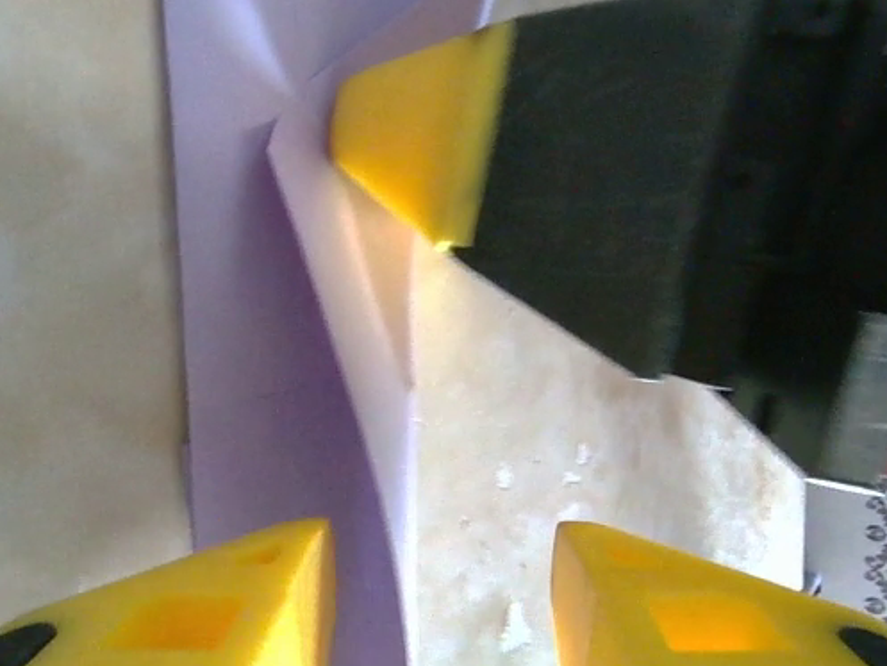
[INFO] paper pixel: (x=236, y=222)
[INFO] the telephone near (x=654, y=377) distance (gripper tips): not in the image
